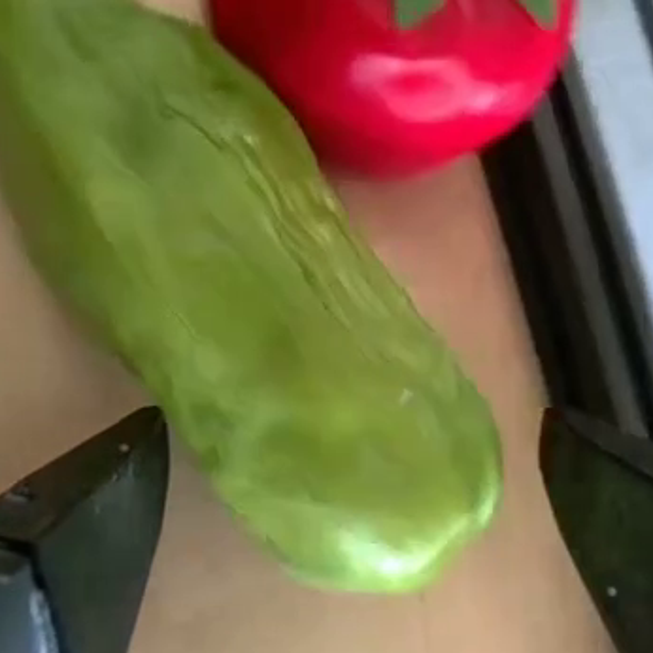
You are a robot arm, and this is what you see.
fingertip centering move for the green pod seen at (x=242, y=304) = Left 1.8 centimeters, then up 3.0 centimeters.
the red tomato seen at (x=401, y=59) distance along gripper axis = 0.8 centimeters.
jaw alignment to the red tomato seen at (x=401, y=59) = Right 0.6 centimeters, then up 6.3 centimeters.
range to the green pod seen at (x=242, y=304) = 8.8 centimeters.
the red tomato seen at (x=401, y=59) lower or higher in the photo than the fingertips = Higher.
